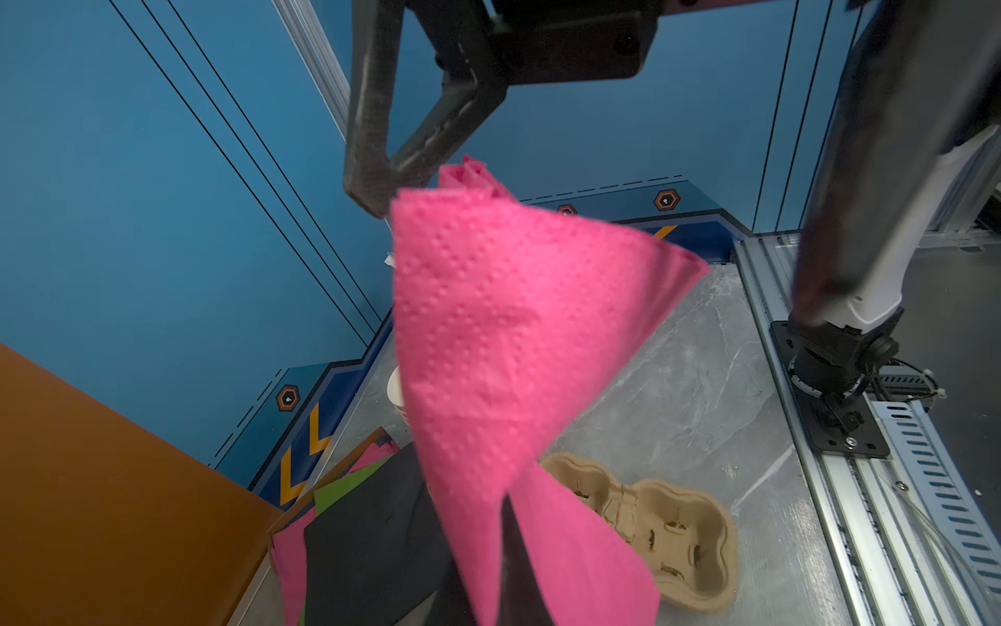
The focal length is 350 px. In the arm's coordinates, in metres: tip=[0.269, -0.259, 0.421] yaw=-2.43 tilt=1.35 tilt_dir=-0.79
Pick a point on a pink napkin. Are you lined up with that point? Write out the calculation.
Pink napkin: pixel (533, 294)
Spot straight below the gripper: (484, 509)
Offset right in the picture ≈ 0.027 m
Offset up in the picture ≈ 0.008 m
Picture right, in the arm's axes = (cos(yaw), sin(yaw)) = (cos(-2.43), sin(-2.43)) = (-0.757, -0.653)
Picture up, in the arm's axes = (-sin(yaw), cos(yaw)) = (0.653, -0.757)
Move = offset right · picture right + offset up · picture up = 0.027 · (-0.757, -0.653) + 0.008 · (0.653, -0.757) = (-0.015, -0.024) m
Target = tip + move = (0.269, -0.259) + (-0.015, -0.024) = (0.254, -0.283) m
Distance to move = √((-0.015)² + (-0.024)²) = 0.028 m
Lined up (within 0.02 m)? 0.028 ≥ 0.02, so no
